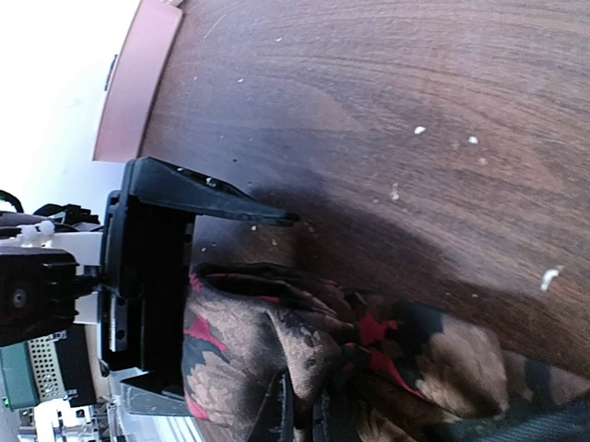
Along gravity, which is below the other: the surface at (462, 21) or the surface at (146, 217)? The surface at (462, 21) is lower.
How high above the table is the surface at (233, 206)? Its height is 3.8cm.
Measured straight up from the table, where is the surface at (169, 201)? It's 5.8cm up.
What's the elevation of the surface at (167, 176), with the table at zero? Its height is 6.0cm.
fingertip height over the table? I'd estimate 3.1cm.
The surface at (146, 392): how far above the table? It's 6.5cm up.
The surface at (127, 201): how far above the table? Its height is 7.3cm.
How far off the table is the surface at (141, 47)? Its height is 5.1cm.
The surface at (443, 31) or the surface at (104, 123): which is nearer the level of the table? It's the surface at (443, 31).
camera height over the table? It's 9.8cm up.
